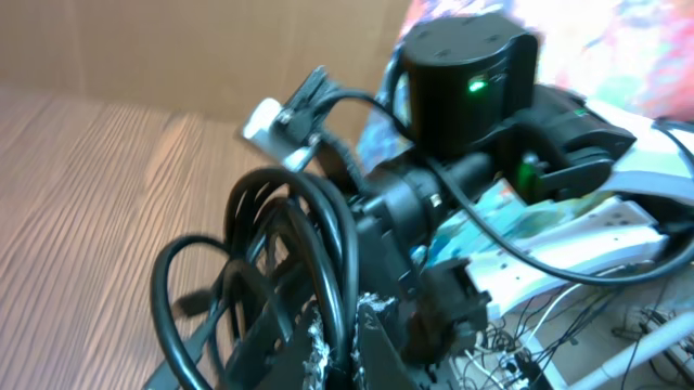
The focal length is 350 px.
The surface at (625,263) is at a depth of 37 centimetres.
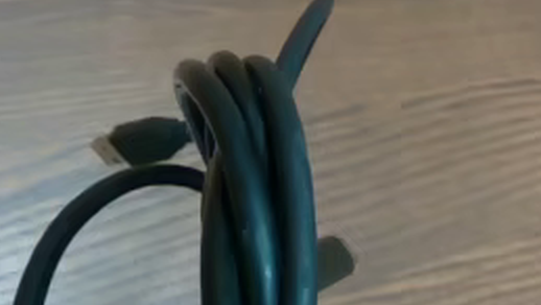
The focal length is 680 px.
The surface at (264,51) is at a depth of 46 centimetres.
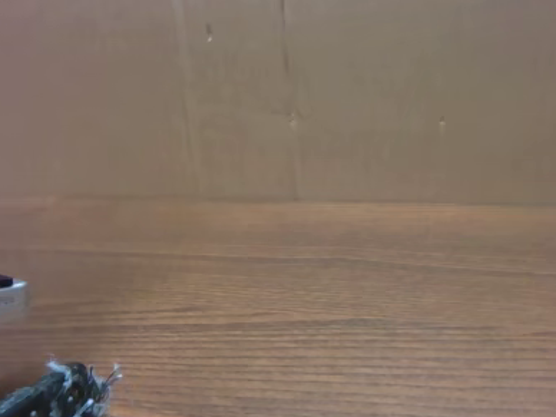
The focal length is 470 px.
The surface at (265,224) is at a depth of 60 centimetres.
